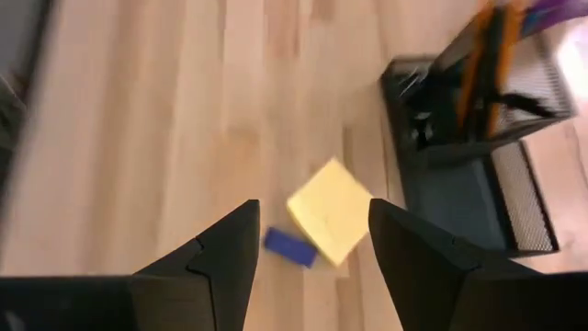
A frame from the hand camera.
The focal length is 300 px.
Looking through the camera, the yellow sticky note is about 296 mm away.
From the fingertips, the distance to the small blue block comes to 178 mm.
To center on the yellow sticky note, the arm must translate right.
